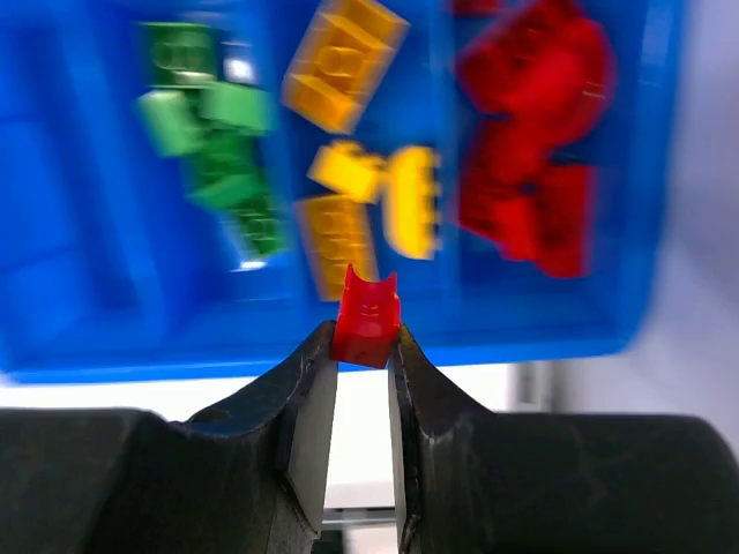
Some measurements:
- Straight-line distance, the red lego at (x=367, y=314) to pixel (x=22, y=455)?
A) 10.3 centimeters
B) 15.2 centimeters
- A) 10.3 centimeters
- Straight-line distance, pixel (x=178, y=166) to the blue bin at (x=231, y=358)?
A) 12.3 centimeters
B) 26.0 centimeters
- A) 12.3 centimeters
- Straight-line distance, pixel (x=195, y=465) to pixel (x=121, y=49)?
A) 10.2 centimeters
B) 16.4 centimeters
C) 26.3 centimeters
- C) 26.3 centimeters
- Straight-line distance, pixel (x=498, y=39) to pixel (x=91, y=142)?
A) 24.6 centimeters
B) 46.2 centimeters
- A) 24.6 centimeters
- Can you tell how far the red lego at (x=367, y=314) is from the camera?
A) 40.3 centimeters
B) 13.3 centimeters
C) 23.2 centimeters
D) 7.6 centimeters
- B) 13.3 centimeters
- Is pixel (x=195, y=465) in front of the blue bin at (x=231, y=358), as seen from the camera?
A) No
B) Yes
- B) Yes
